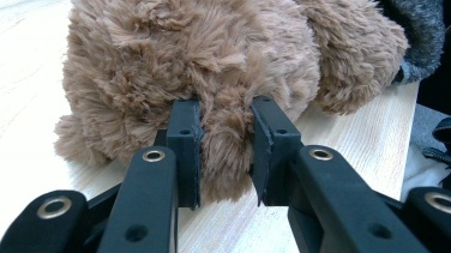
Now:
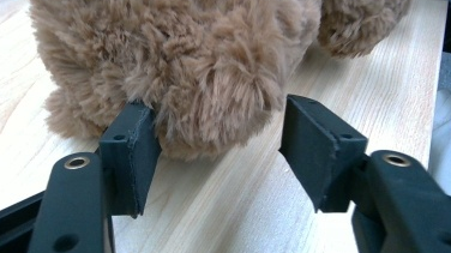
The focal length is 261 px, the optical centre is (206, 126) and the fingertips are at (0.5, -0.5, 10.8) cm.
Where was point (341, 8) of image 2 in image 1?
[336, 75]
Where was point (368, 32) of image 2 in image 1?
[357, 97]
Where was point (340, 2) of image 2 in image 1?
[336, 69]
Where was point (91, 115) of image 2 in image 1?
[110, 149]
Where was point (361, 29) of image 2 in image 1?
[351, 94]
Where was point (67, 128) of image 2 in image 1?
[73, 153]
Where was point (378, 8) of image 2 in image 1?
[367, 79]
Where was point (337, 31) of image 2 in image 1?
[330, 92]
